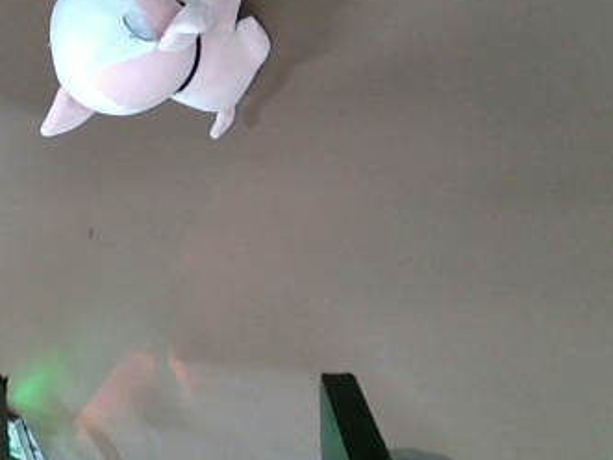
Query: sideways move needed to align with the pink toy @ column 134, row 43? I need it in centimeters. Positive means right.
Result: -3.7
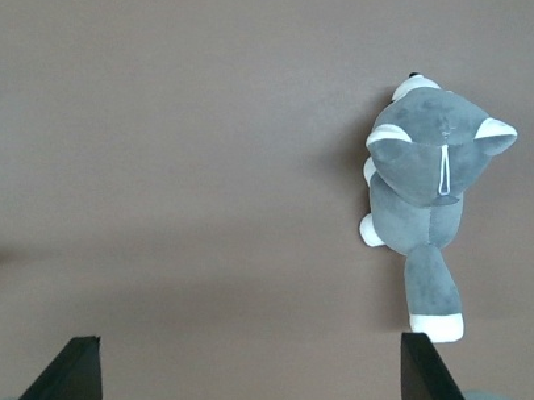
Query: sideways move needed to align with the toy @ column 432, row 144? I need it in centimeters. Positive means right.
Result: 14.9
